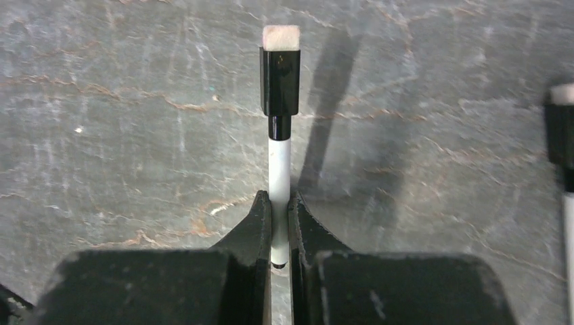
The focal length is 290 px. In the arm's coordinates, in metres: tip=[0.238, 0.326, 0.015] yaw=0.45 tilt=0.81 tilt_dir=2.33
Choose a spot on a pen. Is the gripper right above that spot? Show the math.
Pen: at (279, 158)
Spot straight below the gripper: (285, 194)
Error right in the picture ≈ 0.010 m, ignoring height (the point only appears left of the landing spot because of the viewpoint)
Error up in the picture ≈ 0.023 m
Picture right, in the arm's axes = (cos(yaw), sin(yaw)) = (cos(0.45), sin(0.45)) = (0.900, 0.435)
Picture up, in the arm's axes = (-sin(yaw), cos(yaw)) = (-0.435, 0.900)
Move = error right × picture right + error up × picture up = 0.010 × (0.900, 0.435) + 0.023 × (-0.435, 0.900) = (-0.001, 0.025) m
New position = tip + move = (0.238, 0.326) + (-0.001, 0.025) = (0.237, 0.351) m
Distance to move = √((-0.001)² + 0.025²) = 0.025 m
Lined up (within 0.02 m)? 0.025 ≥ 0.02, so no
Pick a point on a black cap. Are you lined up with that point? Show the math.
Black cap: at (281, 82)
Spot straight below the gripper: (285, 194)
Error right in the picture ≈ 0.014 m
Error up in the picture ≈ 0.050 m
Picture right, in the arm's axes = (cos(yaw), sin(yaw)) = (cos(0.45), sin(0.45)) = (0.900, 0.435)
Picture up, in the arm's axes = (-sin(yaw), cos(yaw)) = (-0.435, 0.900)
Move = error right × picture right + error up × picture up = 0.014 × (0.900, 0.435) + 0.050 × (-0.435, 0.900) = (-0.009, 0.051) m
New position = tip + move = (0.238, 0.326) + (-0.009, 0.051) = (0.229, 0.377) m
Distance to move = √((-0.009)² + 0.051²) = 0.052 m
Lined up (within 0.02 m)? 0.052 ≥ 0.02, so no
